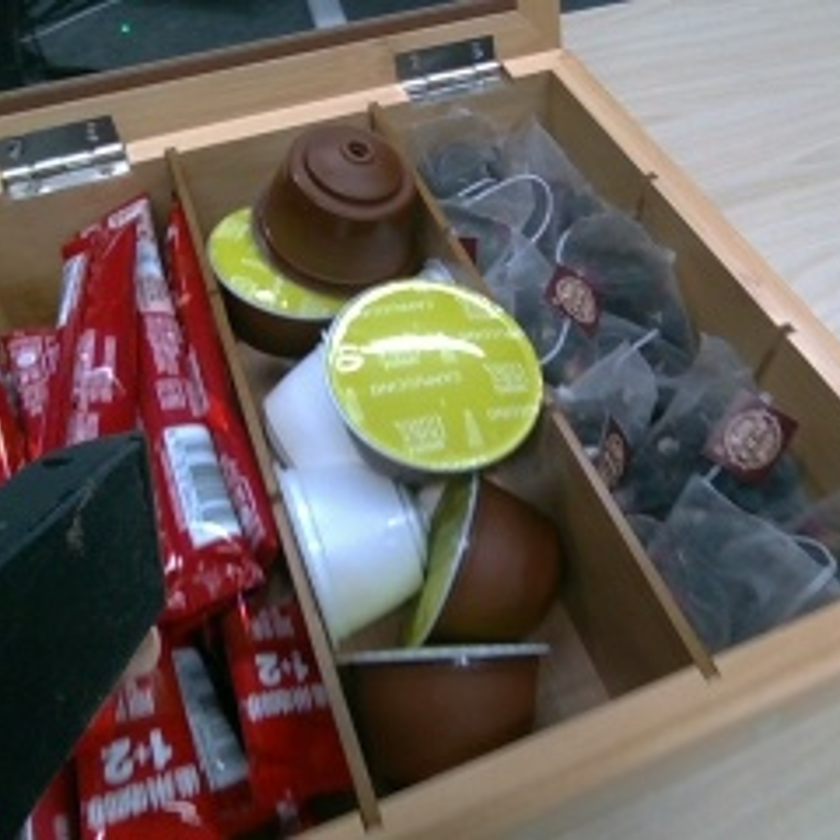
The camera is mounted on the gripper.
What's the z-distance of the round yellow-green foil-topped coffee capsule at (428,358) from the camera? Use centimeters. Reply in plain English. Its depth is about 18.4 cm.
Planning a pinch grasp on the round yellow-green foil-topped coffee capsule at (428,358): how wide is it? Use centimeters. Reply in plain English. Probably around 5.2 cm.
